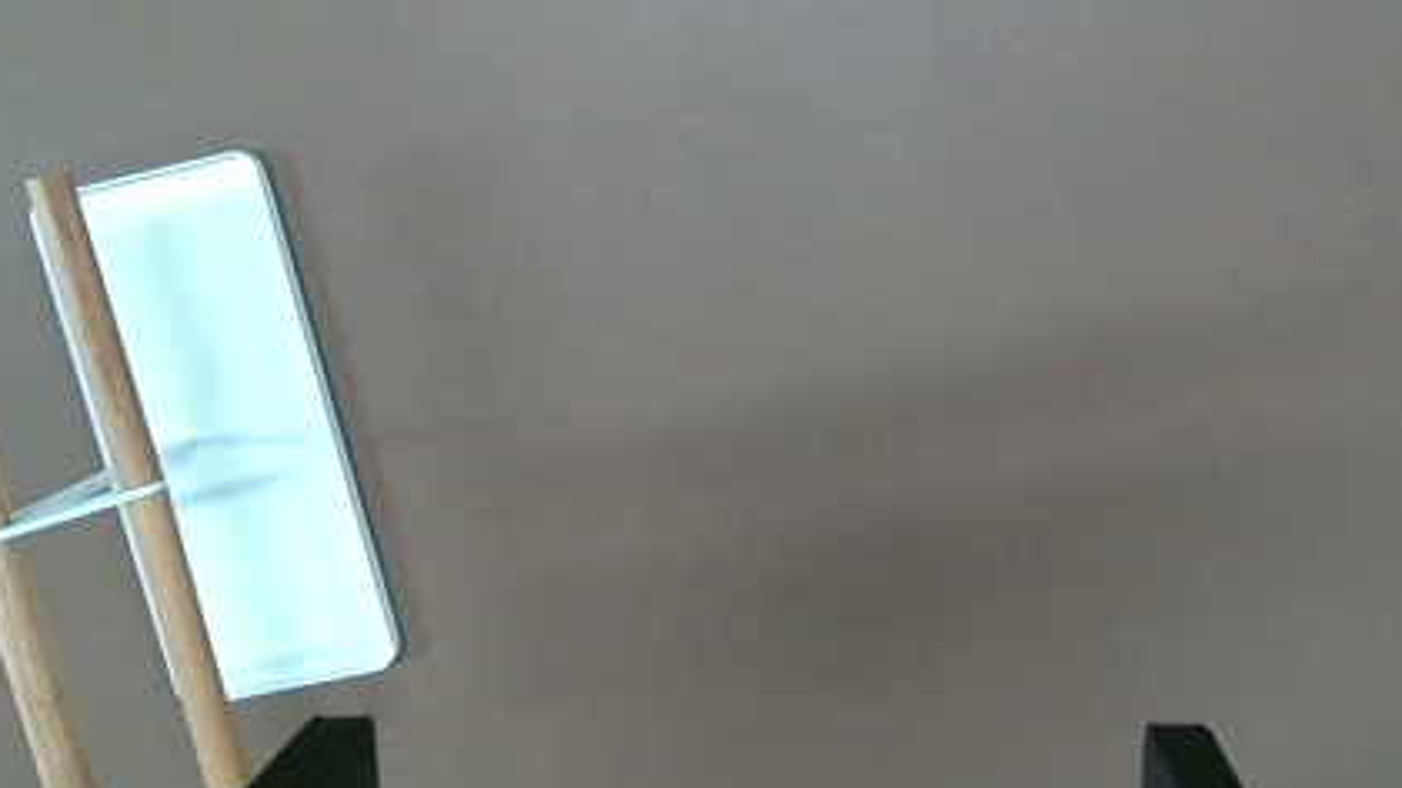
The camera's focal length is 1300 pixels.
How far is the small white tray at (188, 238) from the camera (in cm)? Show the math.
True span ~ 23.9 cm
Edge pixels: (169, 169), (317, 683)
Span in pixels = sqrt((317 - 169)**2 + (683 - 169)**2) = 535 px
Distance from the camera = focal length * true span / span in pixels = 1300 * 23.9 / 535 = 58.1 cm
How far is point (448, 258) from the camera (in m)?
0.562
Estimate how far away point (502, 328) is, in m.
0.565
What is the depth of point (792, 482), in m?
0.569
